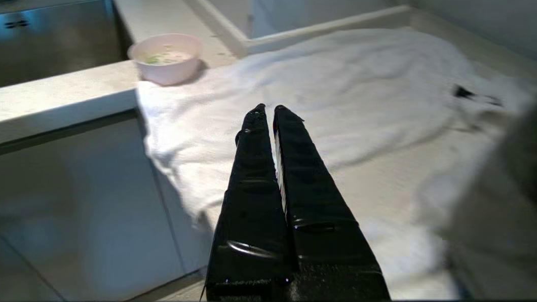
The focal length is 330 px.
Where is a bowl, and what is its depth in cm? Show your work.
Location: (174, 47)
Endpoints: (136, 66), (200, 52)
Apparent span = √((200 − 136)² + (66 − 52)²) = 66 px
Real span ≈ 11.6 cm
Distance from the camera = focal length × real span / apparent span = 330 × 11.6 / 66 = 58.0 cm
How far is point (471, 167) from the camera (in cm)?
39.1
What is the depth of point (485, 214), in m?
0.225
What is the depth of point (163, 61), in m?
0.582
